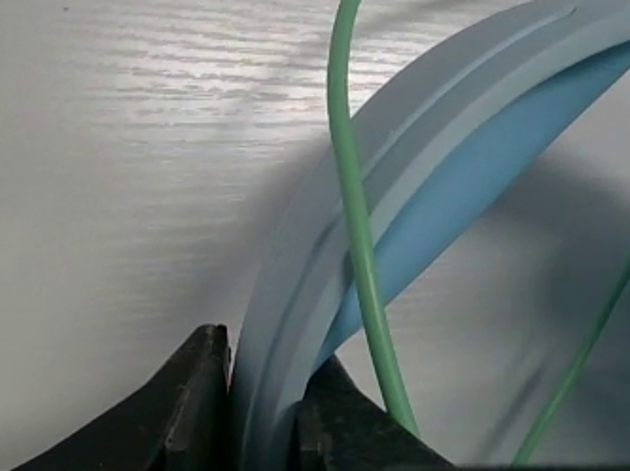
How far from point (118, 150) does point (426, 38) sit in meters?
0.092

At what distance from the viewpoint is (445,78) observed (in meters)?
0.118

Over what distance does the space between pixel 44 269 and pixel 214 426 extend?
85 mm

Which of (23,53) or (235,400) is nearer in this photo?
(235,400)

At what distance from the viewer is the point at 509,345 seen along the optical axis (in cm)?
21.4

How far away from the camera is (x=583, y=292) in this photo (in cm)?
22.3

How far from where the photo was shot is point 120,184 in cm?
18.3

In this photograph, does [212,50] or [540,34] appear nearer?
[540,34]

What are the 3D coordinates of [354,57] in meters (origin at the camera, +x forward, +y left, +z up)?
(0.204, -0.011, 0.048)

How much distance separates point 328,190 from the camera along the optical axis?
11.5 cm

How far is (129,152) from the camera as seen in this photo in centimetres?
18.4

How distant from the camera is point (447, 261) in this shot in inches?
8.24

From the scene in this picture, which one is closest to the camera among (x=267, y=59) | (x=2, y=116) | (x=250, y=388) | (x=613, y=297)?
(x=250, y=388)

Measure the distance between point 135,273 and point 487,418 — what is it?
0.107m

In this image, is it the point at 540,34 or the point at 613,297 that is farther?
the point at 613,297

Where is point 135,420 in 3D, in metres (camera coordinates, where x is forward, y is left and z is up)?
(0.094, 0.023, -0.024)

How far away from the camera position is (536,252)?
0.219m

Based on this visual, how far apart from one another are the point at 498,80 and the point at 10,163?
0.118 meters

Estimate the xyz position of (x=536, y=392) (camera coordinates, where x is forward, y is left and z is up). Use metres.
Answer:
(0.216, -0.064, -0.046)

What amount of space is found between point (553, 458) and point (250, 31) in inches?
5.87

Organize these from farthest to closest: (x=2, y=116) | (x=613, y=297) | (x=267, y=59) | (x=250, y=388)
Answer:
(x=613, y=297) → (x=267, y=59) → (x=2, y=116) → (x=250, y=388)

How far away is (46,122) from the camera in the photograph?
178 millimetres

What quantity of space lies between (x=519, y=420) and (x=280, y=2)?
0.135 meters
